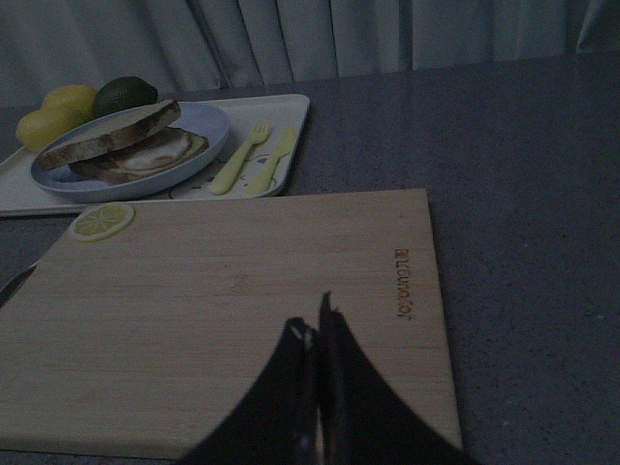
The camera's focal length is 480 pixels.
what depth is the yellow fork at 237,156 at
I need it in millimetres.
541 mm

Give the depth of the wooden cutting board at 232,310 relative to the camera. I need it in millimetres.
332 mm

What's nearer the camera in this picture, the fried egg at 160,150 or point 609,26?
the fried egg at 160,150

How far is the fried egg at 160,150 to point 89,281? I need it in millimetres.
178 mm

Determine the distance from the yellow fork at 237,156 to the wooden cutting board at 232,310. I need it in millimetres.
250 mm

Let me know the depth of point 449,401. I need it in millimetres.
254 mm

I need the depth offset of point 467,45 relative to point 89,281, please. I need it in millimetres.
313 mm

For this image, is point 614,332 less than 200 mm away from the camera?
no

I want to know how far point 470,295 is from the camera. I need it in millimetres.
333 mm

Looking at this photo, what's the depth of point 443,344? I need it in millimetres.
283 mm

